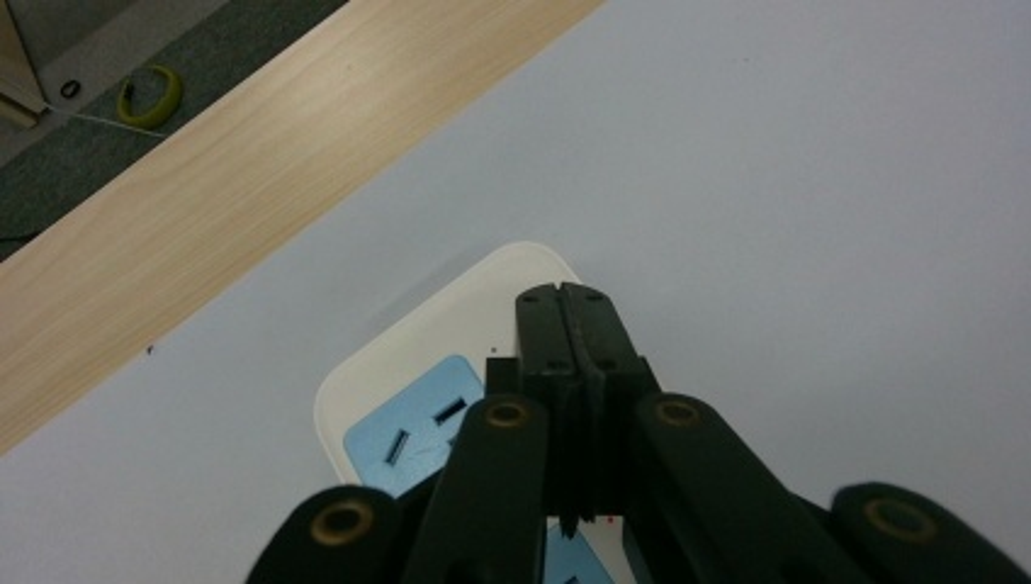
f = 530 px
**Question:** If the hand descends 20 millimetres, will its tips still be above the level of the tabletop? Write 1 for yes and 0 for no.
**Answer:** 1

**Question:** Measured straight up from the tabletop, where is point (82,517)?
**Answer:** It's 0 millimetres up.

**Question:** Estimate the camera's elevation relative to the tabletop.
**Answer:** It's 144 millimetres up.

